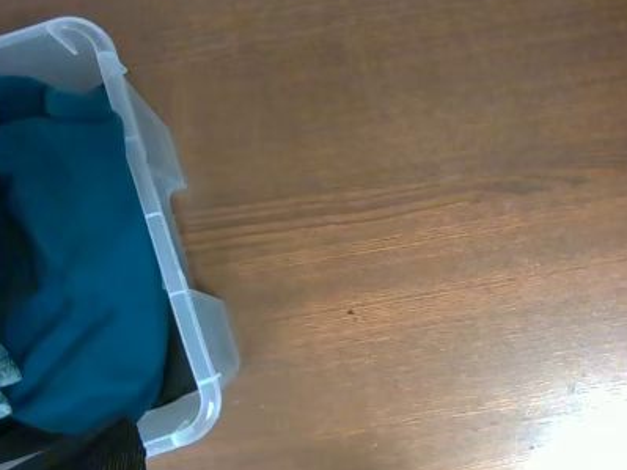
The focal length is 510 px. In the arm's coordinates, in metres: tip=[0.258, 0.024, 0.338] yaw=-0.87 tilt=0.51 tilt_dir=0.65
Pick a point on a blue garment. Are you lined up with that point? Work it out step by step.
Blue garment: pixel (84, 341)
Spot straight below the gripper: (375, 329)
Offset right in the picture: about -0.189 m
Offset up in the picture: about -0.003 m
Picture right, in the arm's axes = (cos(yaw), sin(yaw)) = (cos(-0.87), sin(-0.87)) = (0.645, -0.764)
Picture up, in the arm's axes = (-sin(yaw), cos(yaw)) = (0.764, 0.645)
Move = offset right * picture right + offset up * picture up = -0.189 * (0.645, -0.764) + (-0.003) * (0.764, 0.645) = (-0.124, 0.142) m
New position = tip + move = (0.258, 0.024) + (-0.124, 0.142) = (0.134, 0.166) m
Distance to move = sqrt((-0.124)^2 + 0.142^2) = 0.189 m
Lined up (within 0.02 m)? 0.189 >= 0.02, so no
